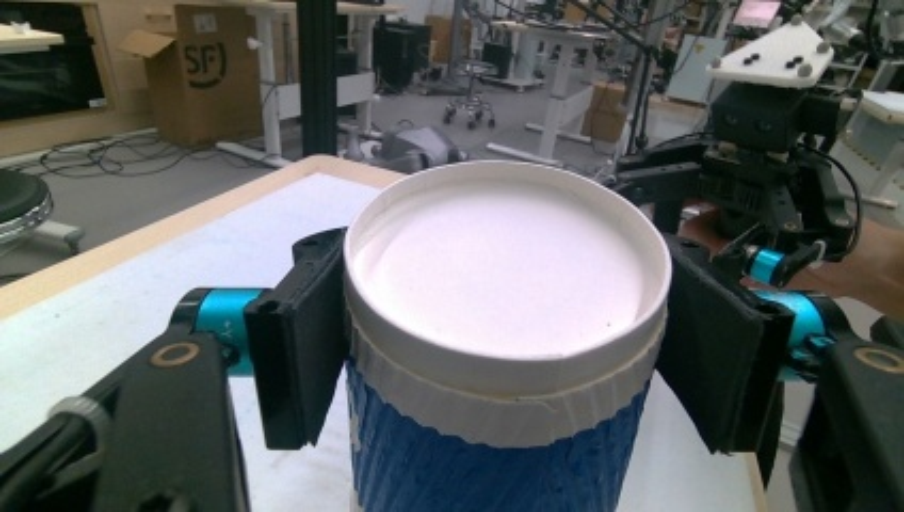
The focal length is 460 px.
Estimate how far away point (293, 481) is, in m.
0.248
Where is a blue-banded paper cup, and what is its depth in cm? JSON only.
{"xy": [510, 267], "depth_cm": 9.0}
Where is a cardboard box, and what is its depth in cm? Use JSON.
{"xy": [606, 114], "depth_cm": 317.2}
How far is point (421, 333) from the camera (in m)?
0.071
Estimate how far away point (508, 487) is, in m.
0.077
